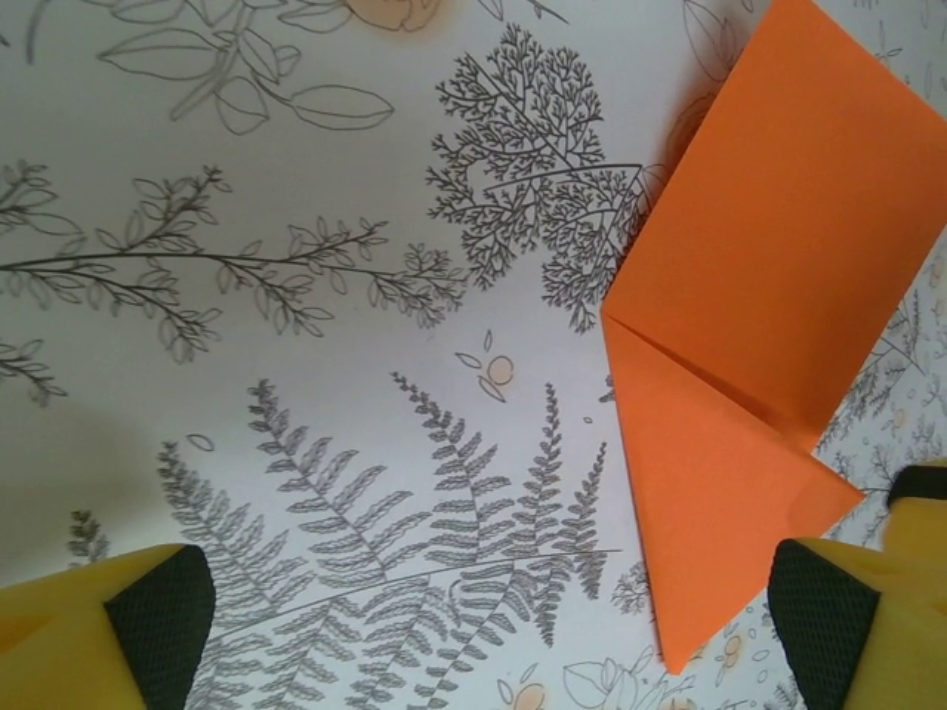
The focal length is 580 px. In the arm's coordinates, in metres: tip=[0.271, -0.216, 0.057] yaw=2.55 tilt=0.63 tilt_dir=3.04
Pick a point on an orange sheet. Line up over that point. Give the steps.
Orange sheet: pixel (796, 221)
Where the gripper would land: (382, 481)
Offset right in the picture ≈ 0.120 m
Offset up in the picture ≈ 0.059 m
Picture right, in the arm's axes = (cos(yaw), sin(yaw)) = (cos(2.55), sin(2.55)) = (-0.830, 0.558)
Picture up, in the arm's axes = (-sin(yaw), cos(yaw)) = (-0.558, -0.830)
Move = offset right * picture right + offset up * picture up = 0.120 * (-0.830, 0.558) + 0.059 * (-0.558, -0.830) = (-0.133, 0.018) m
Target = tip + move = (0.271, -0.216) + (-0.133, 0.018) = (0.138, -0.198) m
Length of the move = sqrt((-0.133)^2 + 0.018^2) = 0.134 m
Lined up to begin with (within 0.02 m)? 0.134 >= 0.02, so no
